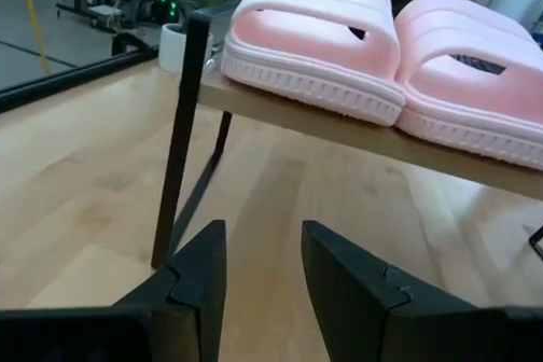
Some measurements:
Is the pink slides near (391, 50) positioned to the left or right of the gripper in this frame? right
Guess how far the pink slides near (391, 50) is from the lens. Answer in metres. 0.180
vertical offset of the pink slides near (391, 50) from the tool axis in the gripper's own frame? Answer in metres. 0.053 up
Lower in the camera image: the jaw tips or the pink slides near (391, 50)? the jaw tips
